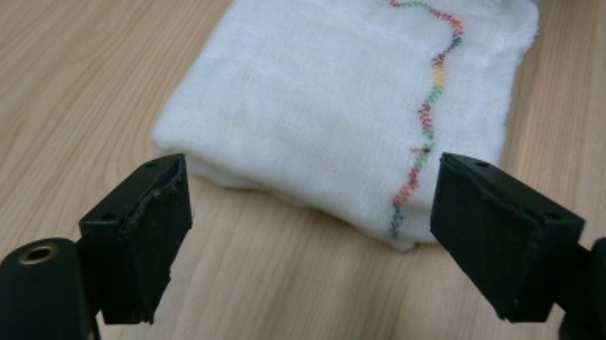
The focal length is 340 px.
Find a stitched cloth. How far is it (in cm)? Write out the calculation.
Pixel: (342, 84)
Edges: (214, 31), (504, 137)
Size in pixels = √((504 − 214)² + (137 − 31)²) = 309 px
Real size ≈ 13.6 cm
Distance = focal length × real size / size in pixels = 340 × 13.6 / 309 = 15.0 cm
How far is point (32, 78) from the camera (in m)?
0.21
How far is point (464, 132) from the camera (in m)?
0.14
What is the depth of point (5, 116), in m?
0.20
